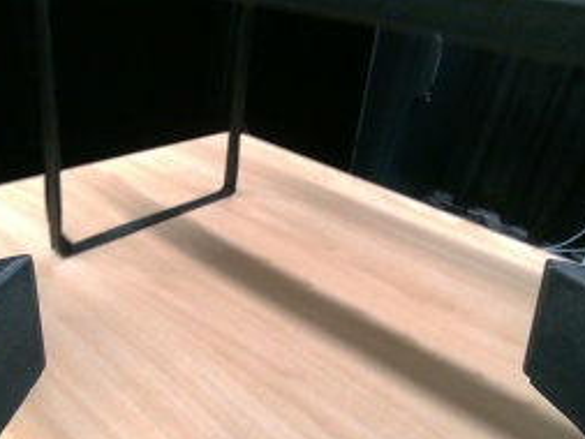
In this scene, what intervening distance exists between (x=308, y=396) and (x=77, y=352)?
0.14 metres

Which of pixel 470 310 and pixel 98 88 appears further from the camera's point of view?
pixel 98 88

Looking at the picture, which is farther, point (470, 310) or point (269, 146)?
point (269, 146)

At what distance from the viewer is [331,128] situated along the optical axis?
1510 mm

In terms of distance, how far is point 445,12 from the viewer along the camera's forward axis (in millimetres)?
165

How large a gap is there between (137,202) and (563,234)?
1891mm

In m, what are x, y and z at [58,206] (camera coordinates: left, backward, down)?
(0.169, -0.346, -0.009)

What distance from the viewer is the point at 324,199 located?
0.54m

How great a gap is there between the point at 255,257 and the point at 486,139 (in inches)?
72.02

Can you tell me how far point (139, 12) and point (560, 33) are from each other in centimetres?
125.6

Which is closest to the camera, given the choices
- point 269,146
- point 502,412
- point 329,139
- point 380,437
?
point 380,437

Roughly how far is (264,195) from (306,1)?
0.34m

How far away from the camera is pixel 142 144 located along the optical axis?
54.60 inches

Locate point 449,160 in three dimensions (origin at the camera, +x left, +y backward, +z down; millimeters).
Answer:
(-634, -2145, -239)

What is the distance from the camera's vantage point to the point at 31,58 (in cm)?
106.5

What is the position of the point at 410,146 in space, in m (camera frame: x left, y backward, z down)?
(-0.378, -1.703, -0.236)

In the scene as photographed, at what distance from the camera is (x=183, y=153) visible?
58.6cm

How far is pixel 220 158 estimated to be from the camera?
23.32 inches

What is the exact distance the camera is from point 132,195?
47.5cm

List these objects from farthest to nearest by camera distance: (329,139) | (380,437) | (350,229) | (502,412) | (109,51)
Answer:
1. (329,139)
2. (109,51)
3. (350,229)
4. (502,412)
5. (380,437)

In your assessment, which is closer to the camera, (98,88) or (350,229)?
(350,229)

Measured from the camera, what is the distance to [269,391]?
28.2 cm

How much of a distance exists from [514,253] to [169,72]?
1121 millimetres
